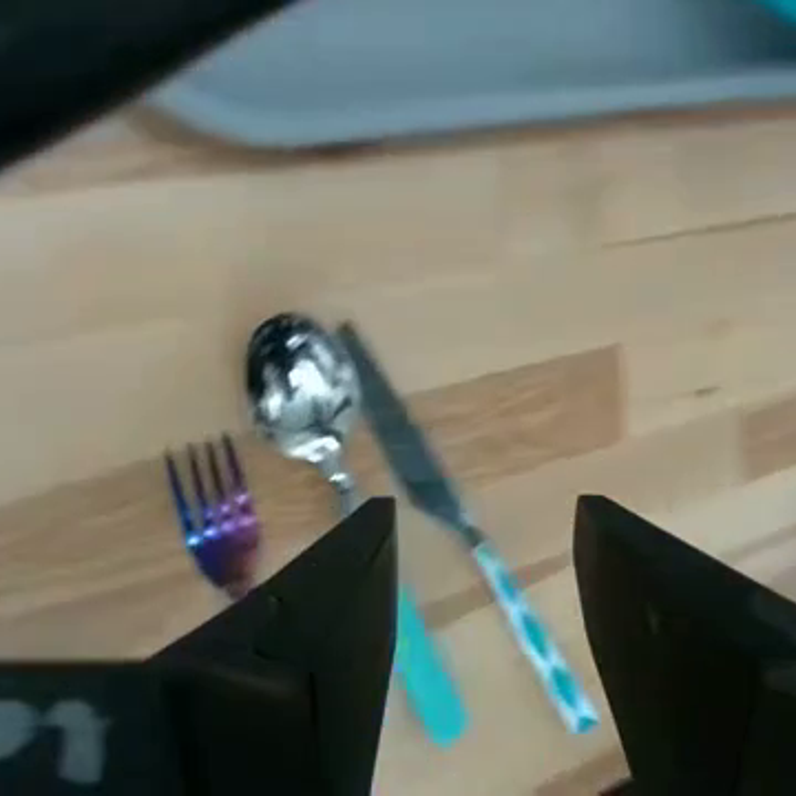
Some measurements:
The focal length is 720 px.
In its own frame, the gripper should go toward the tray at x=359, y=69 by 37 mm left and 81 mm up.
The teal-handled knife is located 223 mm from the end effector's fingertips.
The tray lies ahead of the gripper tips, along the gripper axis, by 190 mm.
